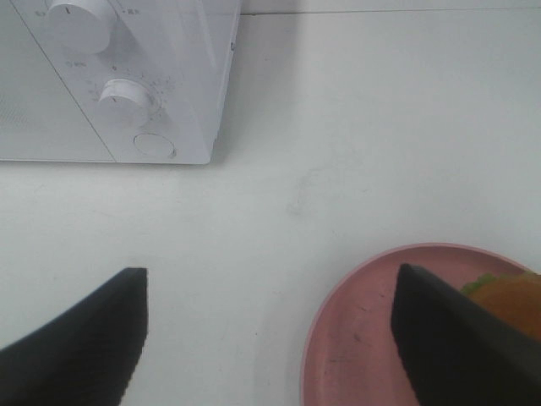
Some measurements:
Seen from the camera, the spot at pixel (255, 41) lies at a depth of 51.2 centimeters.
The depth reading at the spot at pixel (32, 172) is 43.1 centimeters.
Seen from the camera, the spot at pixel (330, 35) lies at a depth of 50.8 centimeters.
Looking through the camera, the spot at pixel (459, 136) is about 42.0 centimeters away.
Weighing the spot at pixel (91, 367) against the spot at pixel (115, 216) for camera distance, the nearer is the spot at pixel (91, 367).
